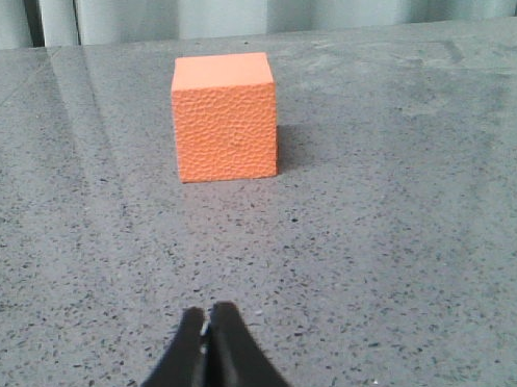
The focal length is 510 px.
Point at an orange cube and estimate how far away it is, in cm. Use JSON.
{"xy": [224, 94], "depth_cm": 28.7}
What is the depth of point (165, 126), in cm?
39.7
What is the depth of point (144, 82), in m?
0.495
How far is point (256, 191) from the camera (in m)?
0.303
